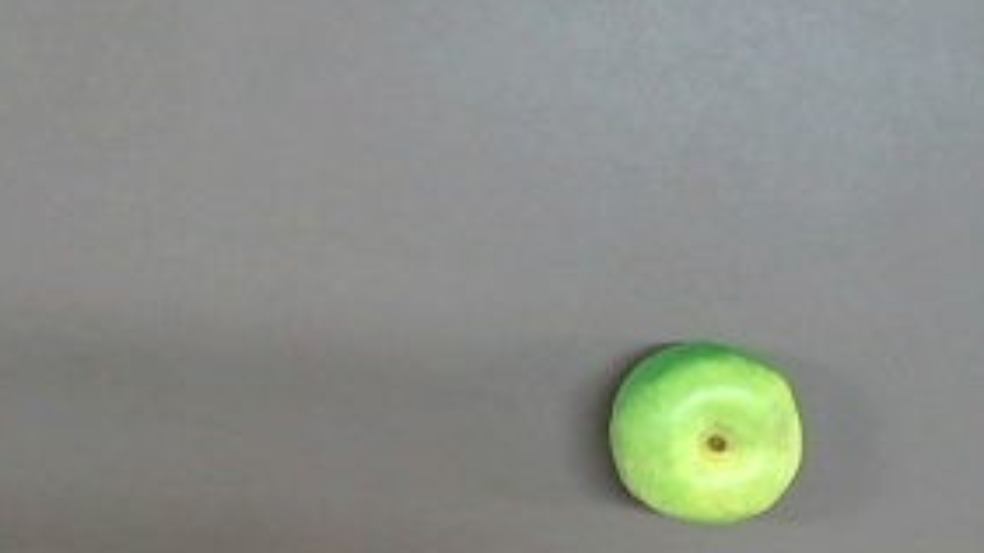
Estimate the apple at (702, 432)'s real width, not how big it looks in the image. ~7.9 centimeters
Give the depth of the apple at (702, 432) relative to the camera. ~56.2 centimeters
